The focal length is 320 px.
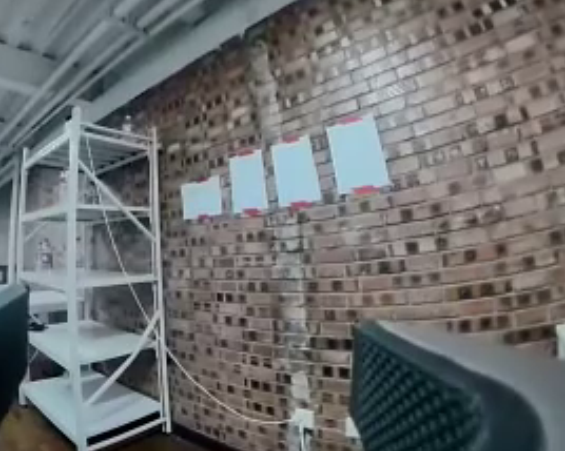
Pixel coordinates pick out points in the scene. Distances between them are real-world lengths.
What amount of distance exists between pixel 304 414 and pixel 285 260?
70.7cm

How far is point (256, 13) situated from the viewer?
5.099ft

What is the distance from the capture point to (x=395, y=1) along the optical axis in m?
1.208

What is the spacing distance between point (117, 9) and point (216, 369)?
213.5cm

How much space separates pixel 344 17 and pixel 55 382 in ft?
9.737

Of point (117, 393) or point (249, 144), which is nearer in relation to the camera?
point (249, 144)

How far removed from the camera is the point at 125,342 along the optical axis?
183.9 centimetres

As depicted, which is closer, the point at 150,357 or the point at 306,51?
the point at 306,51

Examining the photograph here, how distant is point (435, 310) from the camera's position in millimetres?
1226

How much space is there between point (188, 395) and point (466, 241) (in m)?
1.621

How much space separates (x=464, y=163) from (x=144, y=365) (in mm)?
2098

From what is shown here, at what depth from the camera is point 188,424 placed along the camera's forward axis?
181.6 cm

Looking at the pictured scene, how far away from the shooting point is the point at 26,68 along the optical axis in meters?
1.919

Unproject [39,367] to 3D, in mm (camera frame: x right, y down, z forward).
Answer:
(-2110, 1489, 2417)

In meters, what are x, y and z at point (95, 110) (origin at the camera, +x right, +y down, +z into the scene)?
(-1.701, -1.027, 2.465)

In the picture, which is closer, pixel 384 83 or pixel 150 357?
pixel 384 83

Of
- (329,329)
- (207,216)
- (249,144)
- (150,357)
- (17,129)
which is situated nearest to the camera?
(329,329)

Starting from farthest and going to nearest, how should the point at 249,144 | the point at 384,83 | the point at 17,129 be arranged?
the point at 17,129 → the point at 249,144 → the point at 384,83

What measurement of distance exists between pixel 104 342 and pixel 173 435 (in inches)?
28.71

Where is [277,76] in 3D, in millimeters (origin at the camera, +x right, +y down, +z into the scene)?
(2, -737, 1517)

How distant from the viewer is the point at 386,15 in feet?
4.058

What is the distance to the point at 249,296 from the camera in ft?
5.314

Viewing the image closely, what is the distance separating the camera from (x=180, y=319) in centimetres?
185.6
